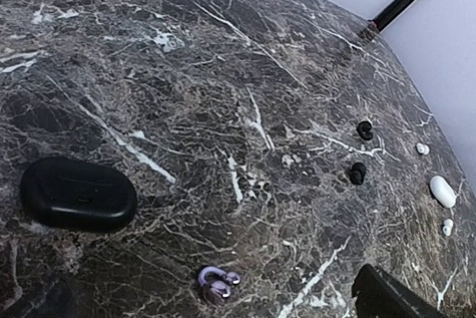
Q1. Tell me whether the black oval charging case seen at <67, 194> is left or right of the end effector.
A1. Left.

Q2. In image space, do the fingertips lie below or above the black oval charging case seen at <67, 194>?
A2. Below.

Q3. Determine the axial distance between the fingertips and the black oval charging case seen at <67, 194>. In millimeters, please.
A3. 70 mm.

